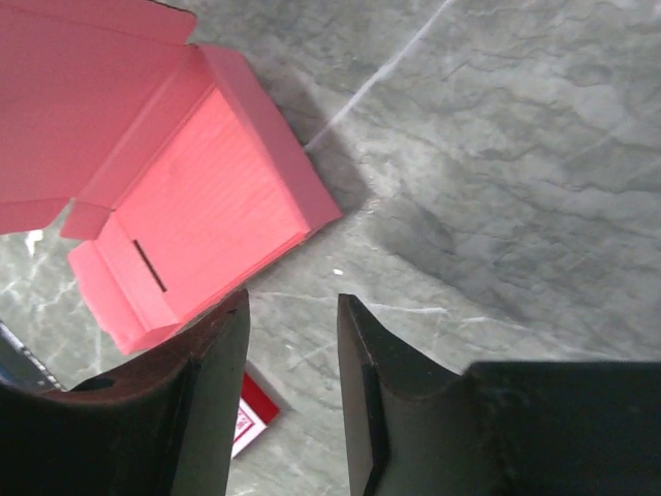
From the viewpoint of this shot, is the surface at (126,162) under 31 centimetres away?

Yes

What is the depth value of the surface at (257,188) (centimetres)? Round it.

20 centimetres

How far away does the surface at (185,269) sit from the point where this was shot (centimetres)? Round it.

24 centimetres

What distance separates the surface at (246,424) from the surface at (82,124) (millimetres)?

162 millimetres

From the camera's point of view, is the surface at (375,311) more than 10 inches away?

No

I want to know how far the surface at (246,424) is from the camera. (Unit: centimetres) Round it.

23 centimetres

